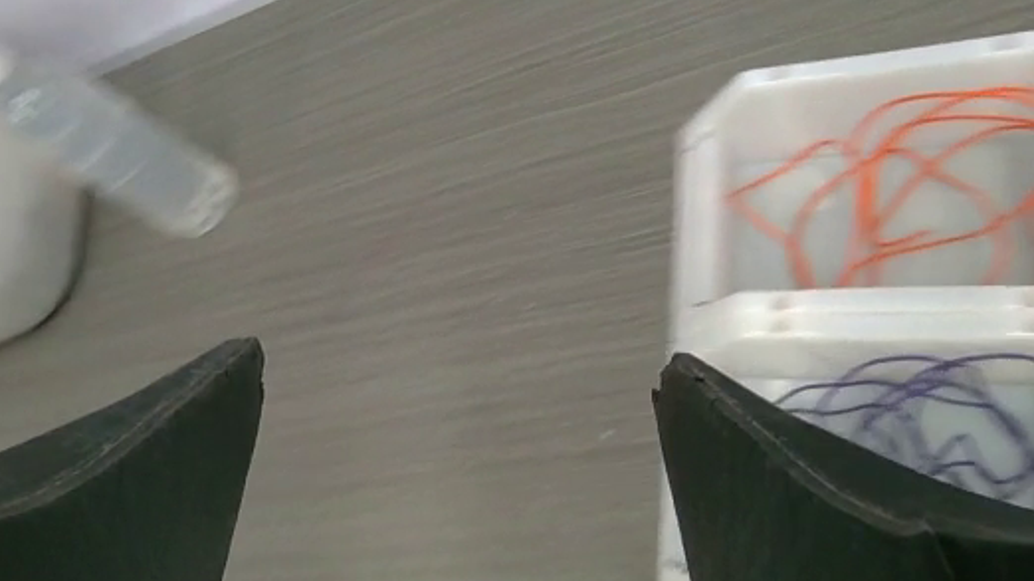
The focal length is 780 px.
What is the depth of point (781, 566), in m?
0.091
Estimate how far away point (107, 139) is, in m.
0.524
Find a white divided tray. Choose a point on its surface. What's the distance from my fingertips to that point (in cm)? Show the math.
Where the fingertips would meet: at (455, 362), depth ≈ 14.9 cm
White divided tray: at (777, 334), depth ≈ 32.5 cm
Forward = object depth − fingertip depth = 32.5 − 14.9 = 17.6 cm
Right of the fingertips ≈ 13.2 cm
Down from the fingertips ≈ 0.9 cm
Straight-line distance = √(forward² + right² + down²) = √(17.6² + 13.2² + 0.9²) = 22.0 cm
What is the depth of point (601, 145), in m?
0.483
